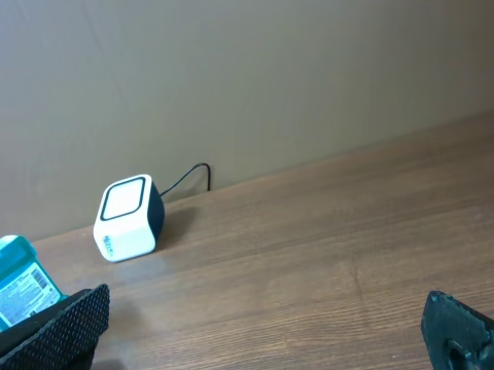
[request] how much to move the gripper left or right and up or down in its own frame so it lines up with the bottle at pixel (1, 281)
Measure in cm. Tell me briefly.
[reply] Go 27.3 centimetres to the left and 16.4 centimetres down.
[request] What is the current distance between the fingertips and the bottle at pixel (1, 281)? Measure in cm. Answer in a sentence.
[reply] The Euclidean distance from the gripper fingertips to the bottle at pixel (1, 281) is 37.6 centimetres.
